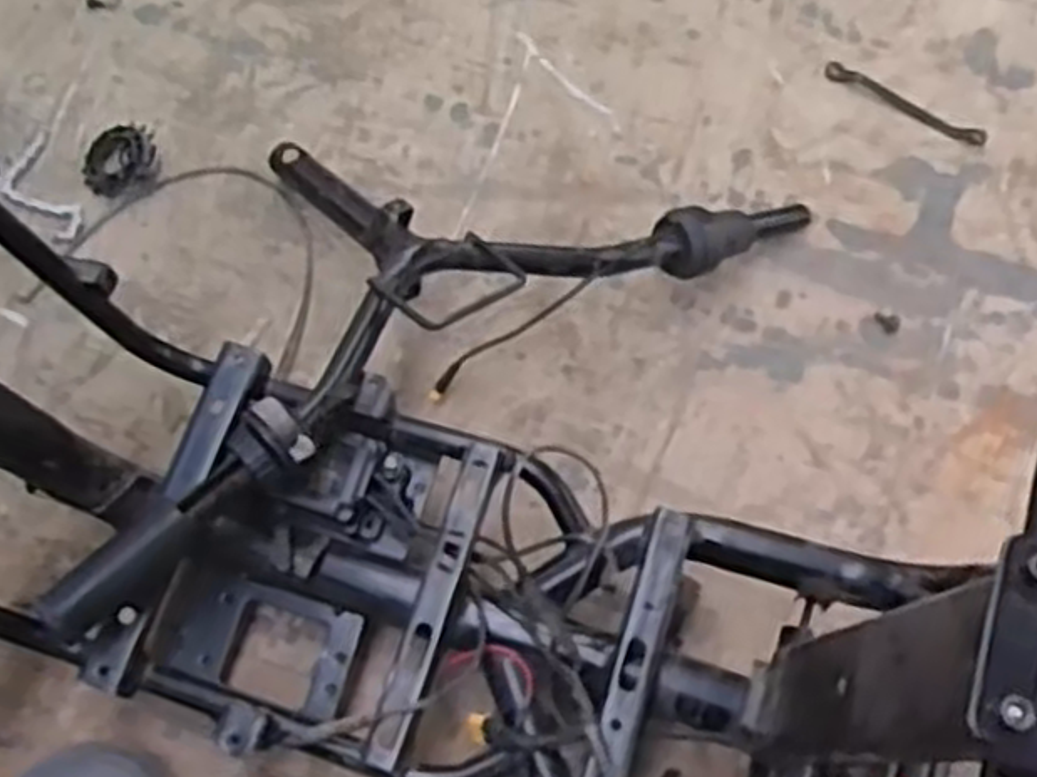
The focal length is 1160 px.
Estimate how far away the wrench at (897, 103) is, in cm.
95.4
